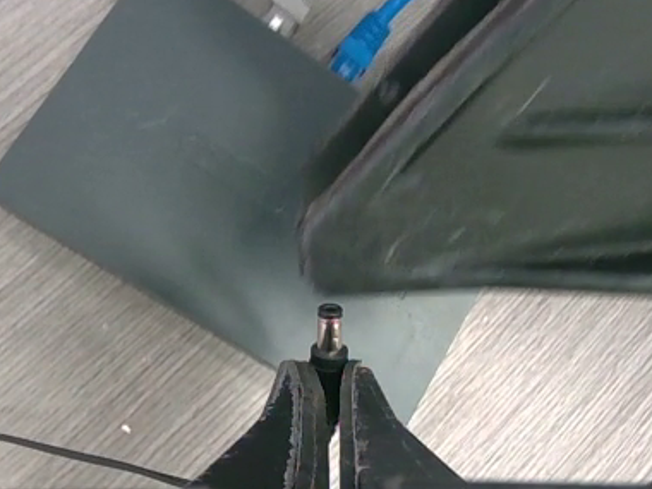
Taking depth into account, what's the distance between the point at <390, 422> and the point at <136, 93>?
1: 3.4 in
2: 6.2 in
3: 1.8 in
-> 2
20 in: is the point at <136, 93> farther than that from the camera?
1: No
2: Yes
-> 1
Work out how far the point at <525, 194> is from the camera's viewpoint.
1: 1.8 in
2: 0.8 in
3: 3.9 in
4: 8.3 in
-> 3
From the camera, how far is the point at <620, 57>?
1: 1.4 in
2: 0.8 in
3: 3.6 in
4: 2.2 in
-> 3
